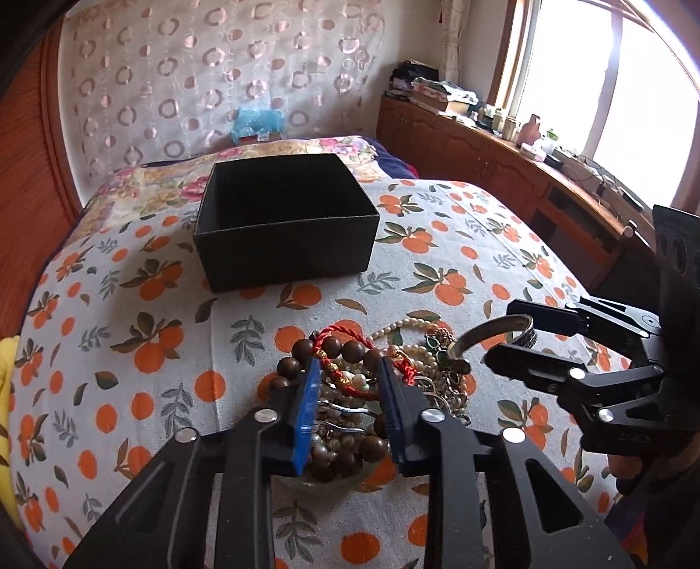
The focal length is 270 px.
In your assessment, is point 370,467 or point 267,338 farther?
point 267,338

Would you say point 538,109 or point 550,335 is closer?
point 550,335

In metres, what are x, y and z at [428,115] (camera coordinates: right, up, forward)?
(0.516, 1.186, 1.404)

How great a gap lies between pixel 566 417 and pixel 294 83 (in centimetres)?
213.0

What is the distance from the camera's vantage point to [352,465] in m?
0.115

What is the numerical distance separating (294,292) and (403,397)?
135mm

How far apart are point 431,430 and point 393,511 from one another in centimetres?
8.7

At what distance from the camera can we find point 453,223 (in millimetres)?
301

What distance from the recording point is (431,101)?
4.426 feet

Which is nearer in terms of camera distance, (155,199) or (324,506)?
(324,506)

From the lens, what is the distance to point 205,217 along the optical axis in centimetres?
17.5

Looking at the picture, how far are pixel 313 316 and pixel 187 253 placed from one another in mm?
138

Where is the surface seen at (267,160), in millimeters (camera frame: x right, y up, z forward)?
(-82, 137, 234)

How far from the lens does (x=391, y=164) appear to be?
3.736 feet

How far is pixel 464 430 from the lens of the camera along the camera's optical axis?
0.067 meters

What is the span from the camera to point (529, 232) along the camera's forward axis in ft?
1.088

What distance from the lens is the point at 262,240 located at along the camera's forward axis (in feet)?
0.545
